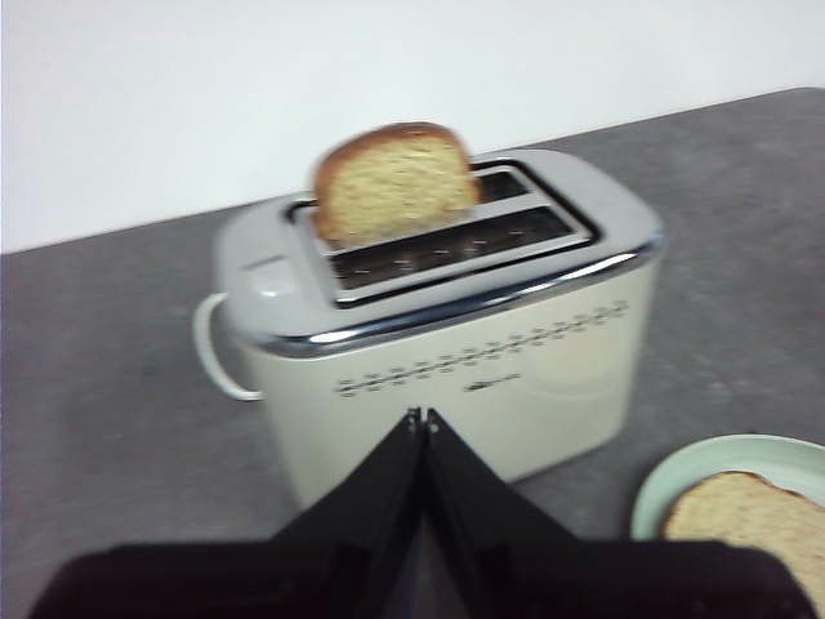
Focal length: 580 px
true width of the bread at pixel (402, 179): 62 millimetres
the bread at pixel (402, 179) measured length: 94 millimetres
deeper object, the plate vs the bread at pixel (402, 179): the plate
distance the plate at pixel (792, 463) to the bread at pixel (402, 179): 325 millimetres
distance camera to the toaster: 291 millimetres
